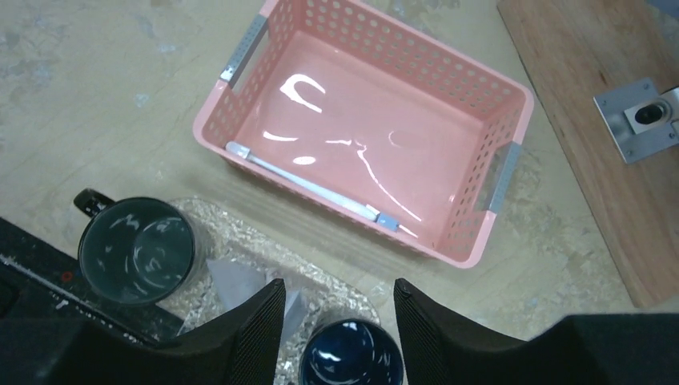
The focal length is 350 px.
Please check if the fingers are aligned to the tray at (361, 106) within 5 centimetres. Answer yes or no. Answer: no
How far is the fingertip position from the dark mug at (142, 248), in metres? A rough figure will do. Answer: 0.29 metres, roughly.
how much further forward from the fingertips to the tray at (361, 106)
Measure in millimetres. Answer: I'd say 308 millimetres.
